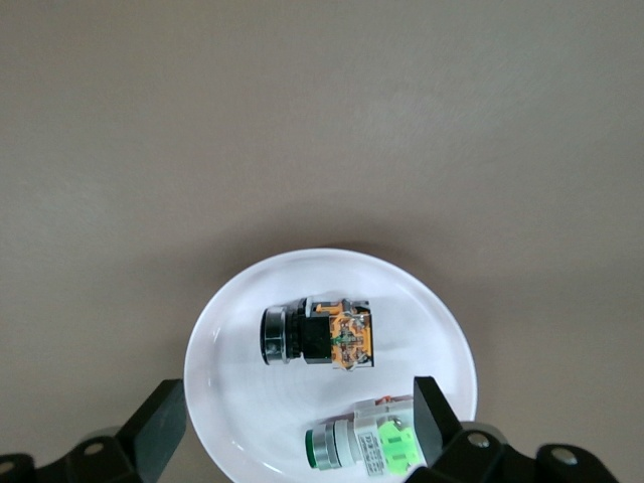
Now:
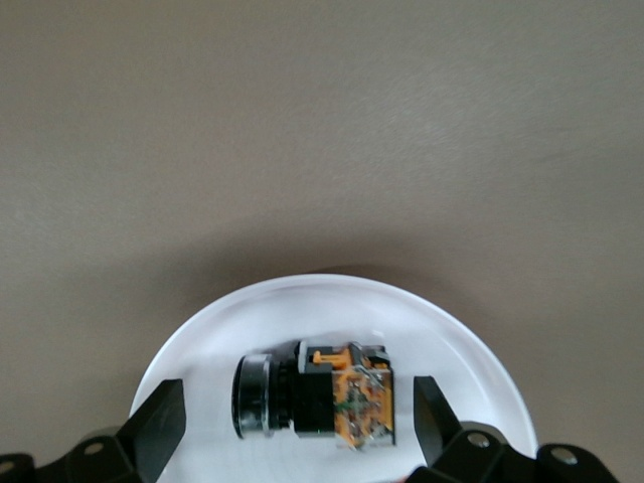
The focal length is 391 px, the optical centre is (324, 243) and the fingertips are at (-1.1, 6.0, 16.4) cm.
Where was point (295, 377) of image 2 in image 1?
[303, 320]
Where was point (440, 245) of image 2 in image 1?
[409, 226]
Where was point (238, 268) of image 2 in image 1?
[260, 246]
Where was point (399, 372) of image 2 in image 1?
[377, 318]
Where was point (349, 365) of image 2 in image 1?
[341, 312]
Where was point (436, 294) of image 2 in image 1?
[407, 263]
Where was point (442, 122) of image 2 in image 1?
[408, 136]
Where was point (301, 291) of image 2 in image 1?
[307, 261]
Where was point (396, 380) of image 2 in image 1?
[374, 322]
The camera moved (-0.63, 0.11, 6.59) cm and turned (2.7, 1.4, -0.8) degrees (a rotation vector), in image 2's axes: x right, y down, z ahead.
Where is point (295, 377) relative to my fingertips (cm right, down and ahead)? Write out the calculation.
Same point in image 1: (303, 320)
Lens distortion: small
Corrected for the turn = (303, 320) rotated by (-2.7, -1.4, 0.8) degrees = (292, 339)
Parallax in y = 339 - 377 = -38 px
Pixels from centre = 339 - 243 = 96 px
Depth = (focal length * move down - pixels from centre * move ahead) / parallax = (391 * 0.11 - 96 * 6.59) / (-38) = (43.01 - 632.64) / (-38) = -589.63 / (-38) = 15.5 cm
Right of the camera = (x - centre x) * depth / focal length = (295 - 324) * 15.5 / 391 = -1.1 cm
Down from the camera = (y - centre y) * depth / focal length = (377 - 243) * 15.5 / 391 = 5.3 cm
From the fingertips = (right, down, depth) - fingertips = (-1.1, 5.3, 15.5) - (-1.1, 6.0, 16.4) = (0.0, -0.7, -0.9) cm
Between the fingers? yes
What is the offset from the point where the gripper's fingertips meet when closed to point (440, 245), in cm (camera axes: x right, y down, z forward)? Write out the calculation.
Same point in image 1: (409, 226)
Lens distortion: small
Corrected for the turn = (409, 226) rotated by (-2.7, -1.4, 0.8) degrees = (399, 246)
Parallax in x = 399 - 440 = -41 px
Pixels from centre = 399 - 324 = 75 px
Depth = (focal length * move right - pixels from centre * move ahead) / parallax = (391 * (-0.63) - 75 * 6.59) / (-41) = (-246.33 - 494.25) / (-41) = -740.58 / (-41) = 18.1 cm
Right of the camera = (x - centre x) * depth / focal length = (440 - 324) * 18.1 / 391 = 5.4 cm
Down from the camera = (y - centre y) * depth / focal length = (245 - 243) * 18.1 / 391 = 0.1 cm
From the fingertips = (right, down, depth) - fingertips = (5.4, 0.1, 18.1) - (-1.1, 6.0, 16.4) = (6.5, -5.9, 1.7) cm
Between the fingers? no
